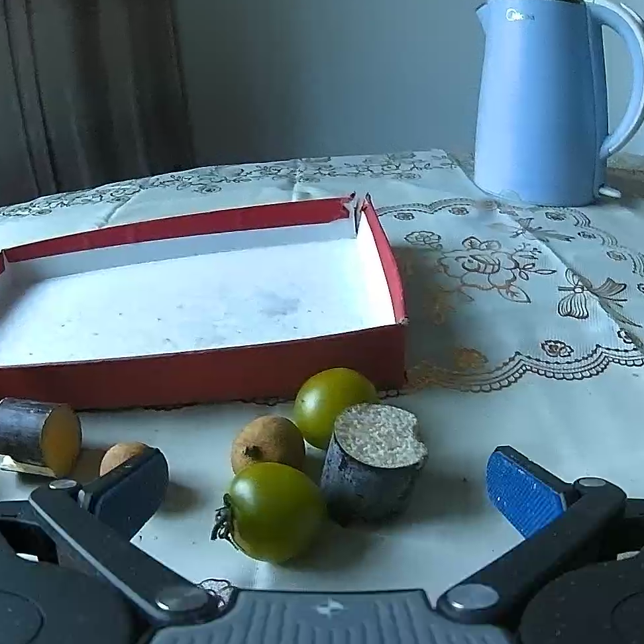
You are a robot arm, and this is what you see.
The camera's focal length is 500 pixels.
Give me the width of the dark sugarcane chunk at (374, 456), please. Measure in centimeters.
3.2

